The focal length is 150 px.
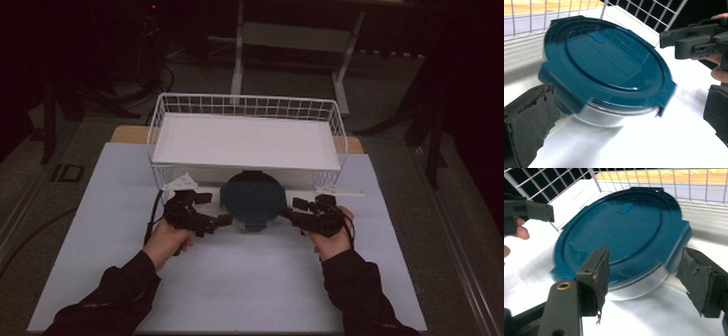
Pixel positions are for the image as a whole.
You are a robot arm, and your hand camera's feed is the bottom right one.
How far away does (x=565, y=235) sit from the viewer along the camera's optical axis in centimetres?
19.2

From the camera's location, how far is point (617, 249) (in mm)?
142

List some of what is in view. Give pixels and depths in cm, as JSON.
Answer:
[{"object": "lid", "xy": [622, 231], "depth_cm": 15.9}]

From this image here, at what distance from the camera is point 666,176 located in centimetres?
35.4

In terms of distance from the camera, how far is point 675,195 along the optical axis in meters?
0.280

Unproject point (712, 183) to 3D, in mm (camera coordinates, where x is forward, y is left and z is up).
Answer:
(262, -177, 126)

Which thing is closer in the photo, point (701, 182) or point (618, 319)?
point (618, 319)

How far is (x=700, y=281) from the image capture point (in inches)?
2.82

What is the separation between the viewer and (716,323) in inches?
5.58

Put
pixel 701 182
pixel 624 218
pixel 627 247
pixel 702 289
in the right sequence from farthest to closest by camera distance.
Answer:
1. pixel 701 182
2. pixel 624 218
3. pixel 627 247
4. pixel 702 289

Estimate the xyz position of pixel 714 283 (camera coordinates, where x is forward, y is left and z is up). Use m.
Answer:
(0.064, -0.044, -0.014)

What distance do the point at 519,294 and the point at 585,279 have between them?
0.278m

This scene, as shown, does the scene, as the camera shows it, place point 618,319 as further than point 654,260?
Yes

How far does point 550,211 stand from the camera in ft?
0.724

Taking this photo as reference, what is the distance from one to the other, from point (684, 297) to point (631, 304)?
64 millimetres

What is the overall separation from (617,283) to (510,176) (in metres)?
0.281

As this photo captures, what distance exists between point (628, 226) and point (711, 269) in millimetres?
104

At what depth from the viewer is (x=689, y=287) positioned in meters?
0.083
